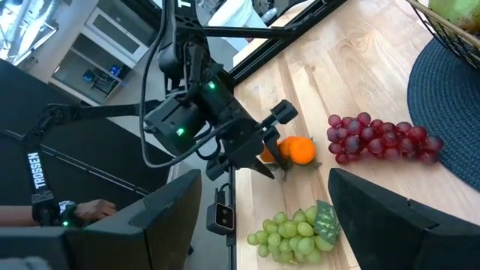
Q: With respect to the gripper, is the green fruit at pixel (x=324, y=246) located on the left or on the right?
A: right
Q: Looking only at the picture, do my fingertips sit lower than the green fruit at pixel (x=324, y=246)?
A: no
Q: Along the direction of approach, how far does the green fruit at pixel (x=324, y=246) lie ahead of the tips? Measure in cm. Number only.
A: 13.0
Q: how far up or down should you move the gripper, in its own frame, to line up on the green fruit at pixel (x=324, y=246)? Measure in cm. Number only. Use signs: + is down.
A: 17.1
